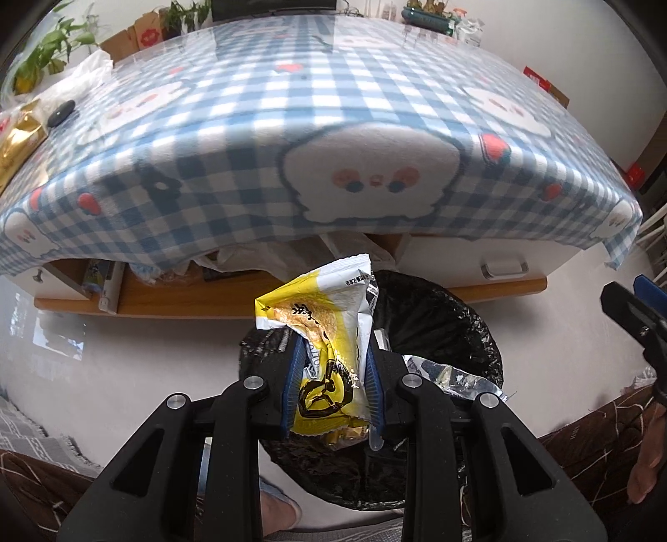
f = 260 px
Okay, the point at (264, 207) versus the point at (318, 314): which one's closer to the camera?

The point at (318, 314)

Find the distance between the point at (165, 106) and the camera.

12.2 cm

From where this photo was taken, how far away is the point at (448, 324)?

30.5 cm

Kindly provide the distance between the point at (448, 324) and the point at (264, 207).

27.0 cm

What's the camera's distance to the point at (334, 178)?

13.5 cm

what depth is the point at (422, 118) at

11.8 cm

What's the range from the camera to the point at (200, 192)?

13.1 cm

